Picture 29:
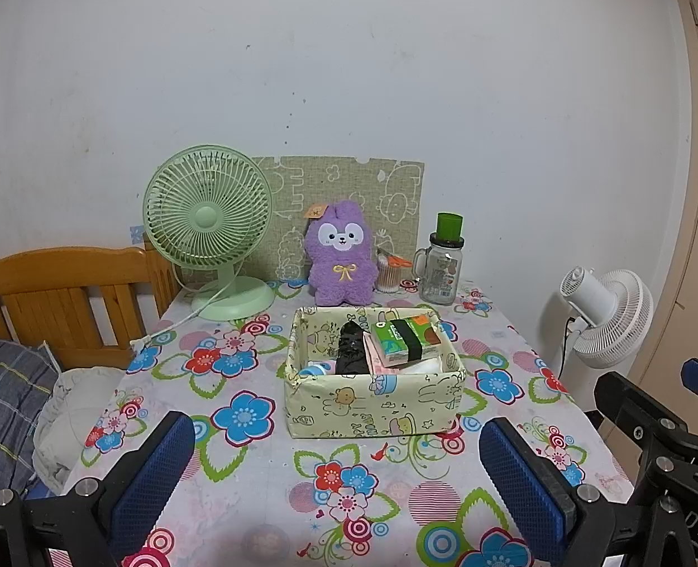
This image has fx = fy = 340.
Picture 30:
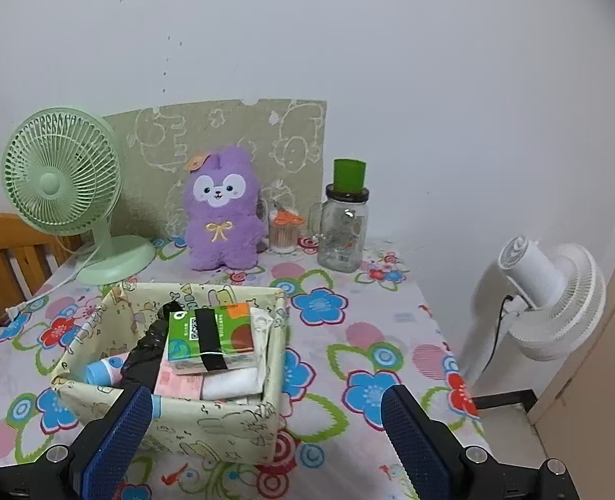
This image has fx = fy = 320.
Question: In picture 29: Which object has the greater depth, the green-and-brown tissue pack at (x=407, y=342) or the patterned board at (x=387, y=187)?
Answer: The more distant is the patterned board.

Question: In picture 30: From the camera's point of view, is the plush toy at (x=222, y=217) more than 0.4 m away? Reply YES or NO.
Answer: YES

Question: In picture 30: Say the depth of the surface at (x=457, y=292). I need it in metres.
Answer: I'd estimate 0.764 m.

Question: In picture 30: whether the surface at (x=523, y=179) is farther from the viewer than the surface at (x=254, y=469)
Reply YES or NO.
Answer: YES

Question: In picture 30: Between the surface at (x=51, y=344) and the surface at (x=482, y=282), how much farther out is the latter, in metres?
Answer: The surface at (x=482, y=282) is farther by 0.421 m.

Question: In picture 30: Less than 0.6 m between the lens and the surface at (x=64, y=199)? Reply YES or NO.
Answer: YES

